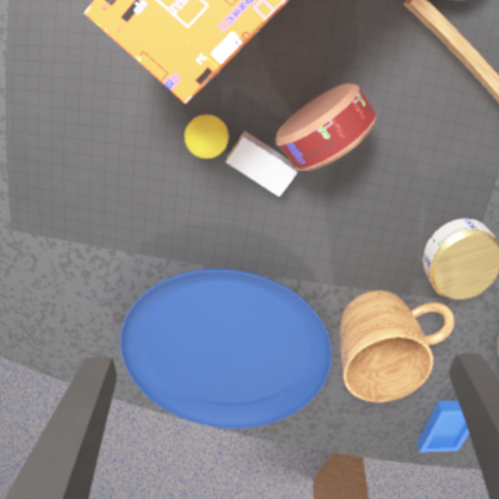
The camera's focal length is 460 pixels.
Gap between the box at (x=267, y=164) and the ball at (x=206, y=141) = 0.8cm
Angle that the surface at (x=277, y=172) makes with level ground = 0°
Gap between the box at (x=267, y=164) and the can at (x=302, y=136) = 1.2cm
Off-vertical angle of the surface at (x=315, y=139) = 75°
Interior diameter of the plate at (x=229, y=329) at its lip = 24.7cm
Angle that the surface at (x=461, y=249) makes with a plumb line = 90°
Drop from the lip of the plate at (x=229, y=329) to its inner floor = 1.9cm
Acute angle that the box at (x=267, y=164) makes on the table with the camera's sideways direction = 34°
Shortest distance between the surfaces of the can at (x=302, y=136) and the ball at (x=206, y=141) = 4.5cm
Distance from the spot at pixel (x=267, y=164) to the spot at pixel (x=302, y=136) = 7.7cm
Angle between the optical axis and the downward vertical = 28°
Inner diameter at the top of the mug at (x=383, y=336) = 8.8cm
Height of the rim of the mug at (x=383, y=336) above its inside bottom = 8.2cm
